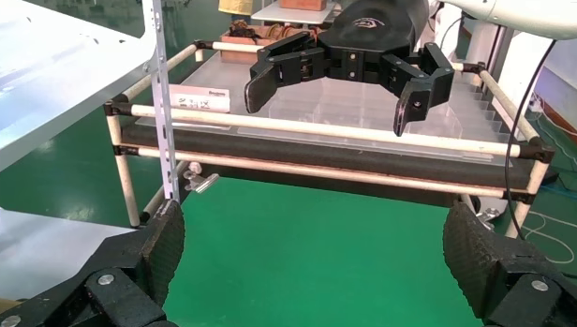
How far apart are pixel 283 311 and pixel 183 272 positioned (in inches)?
6.67

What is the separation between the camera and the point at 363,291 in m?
0.603

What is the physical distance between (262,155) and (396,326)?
59.0 cm

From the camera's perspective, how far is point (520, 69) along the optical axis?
68.08 inches

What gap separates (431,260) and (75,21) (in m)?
0.687

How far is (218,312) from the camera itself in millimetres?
555

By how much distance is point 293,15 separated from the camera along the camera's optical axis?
3.224 m

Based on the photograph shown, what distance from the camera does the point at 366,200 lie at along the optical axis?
0.804 meters

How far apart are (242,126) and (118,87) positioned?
52.2cm

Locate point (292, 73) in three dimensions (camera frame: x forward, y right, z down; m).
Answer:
(0.317, 0.003, -0.068)

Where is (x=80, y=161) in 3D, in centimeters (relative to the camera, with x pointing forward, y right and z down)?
(246.4, -125.3, -0.9)

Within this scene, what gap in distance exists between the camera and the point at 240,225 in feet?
2.357

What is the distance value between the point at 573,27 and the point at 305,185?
0.651 m

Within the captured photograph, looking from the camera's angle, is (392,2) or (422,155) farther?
(422,155)

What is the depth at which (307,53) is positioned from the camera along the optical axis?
1.031 feet

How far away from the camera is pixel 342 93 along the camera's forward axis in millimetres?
1304

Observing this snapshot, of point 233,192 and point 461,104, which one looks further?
point 461,104

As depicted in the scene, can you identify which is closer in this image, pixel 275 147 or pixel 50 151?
pixel 275 147

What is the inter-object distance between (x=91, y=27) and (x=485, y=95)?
1154mm

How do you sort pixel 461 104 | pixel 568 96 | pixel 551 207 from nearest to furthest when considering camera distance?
pixel 461 104, pixel 551 207, pixel 568 96

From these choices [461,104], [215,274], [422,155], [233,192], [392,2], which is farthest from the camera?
[461,104]

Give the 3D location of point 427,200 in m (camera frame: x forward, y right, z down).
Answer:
(1.030, 0.355, 0.096)

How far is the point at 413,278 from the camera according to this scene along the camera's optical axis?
630 mm
